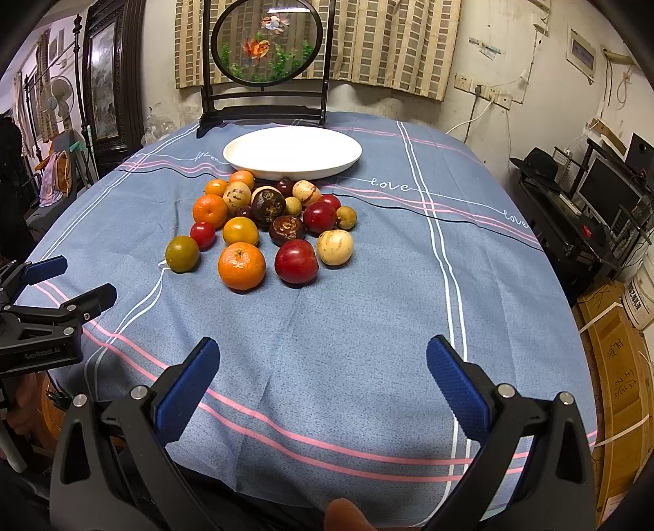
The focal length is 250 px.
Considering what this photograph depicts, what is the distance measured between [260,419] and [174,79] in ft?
5.76

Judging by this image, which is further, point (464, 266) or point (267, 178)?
point (267, 178)

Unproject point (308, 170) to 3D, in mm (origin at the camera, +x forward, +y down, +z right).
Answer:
(344, -138, -22)

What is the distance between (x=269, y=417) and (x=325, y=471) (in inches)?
2.12

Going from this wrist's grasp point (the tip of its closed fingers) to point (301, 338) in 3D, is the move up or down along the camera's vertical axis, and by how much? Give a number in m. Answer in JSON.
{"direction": "down", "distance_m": 0.023}

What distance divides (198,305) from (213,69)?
1.38 metres

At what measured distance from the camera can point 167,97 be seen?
1.09 metres

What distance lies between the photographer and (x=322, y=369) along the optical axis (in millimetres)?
180

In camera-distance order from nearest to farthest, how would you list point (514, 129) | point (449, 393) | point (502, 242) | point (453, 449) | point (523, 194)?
1. point (449, 393)
2. point (453, 449)
3. point (502, 242)
4. point (514, 129)
5. point (523, 194)

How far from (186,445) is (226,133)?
2.141ft

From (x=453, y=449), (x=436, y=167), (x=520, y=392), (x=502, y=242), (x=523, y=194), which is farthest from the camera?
(x=523, y=194)

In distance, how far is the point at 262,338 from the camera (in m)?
0.20

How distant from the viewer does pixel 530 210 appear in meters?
1.18

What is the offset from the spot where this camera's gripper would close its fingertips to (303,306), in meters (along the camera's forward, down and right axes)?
(0.094, -0.001, -0.019)

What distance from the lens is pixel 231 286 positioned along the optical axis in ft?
0.72

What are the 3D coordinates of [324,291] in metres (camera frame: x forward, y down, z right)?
(0.237, 0.024, 0.000)

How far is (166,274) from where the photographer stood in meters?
0.23

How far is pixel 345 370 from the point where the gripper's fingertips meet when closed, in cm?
6.9

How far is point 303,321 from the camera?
0.693 feet

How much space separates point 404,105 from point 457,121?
0.30m

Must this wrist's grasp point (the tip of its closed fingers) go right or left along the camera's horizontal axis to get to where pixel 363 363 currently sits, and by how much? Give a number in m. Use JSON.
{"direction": "right", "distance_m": 0.030}

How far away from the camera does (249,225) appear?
0.860 feet

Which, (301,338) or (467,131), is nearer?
(301,338)

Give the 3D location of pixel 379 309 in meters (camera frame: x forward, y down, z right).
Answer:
(0.225, 0.039, 0.052)

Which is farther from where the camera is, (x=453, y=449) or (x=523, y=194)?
(x=523, y=194)

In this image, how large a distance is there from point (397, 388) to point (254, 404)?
10.7 cm

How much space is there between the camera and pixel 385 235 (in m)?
0.30
